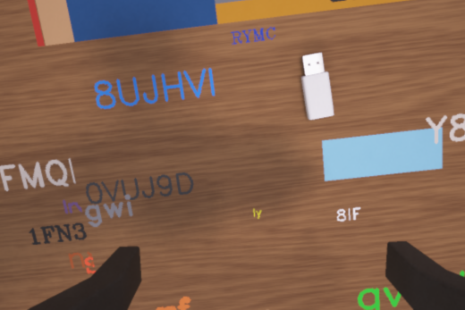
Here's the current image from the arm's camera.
fingertip approach offset of the USB stick (centimeters):
10.7
left or right from the gripper to the USB stick:
right
pre-approach TCP alignment for the point at x=341, y=41 (centimeters):
right: 5.7, up: 8.8
hand-cam up/down offset from the gripper's centerline to the USB stick (centimeters):
up: 5.9
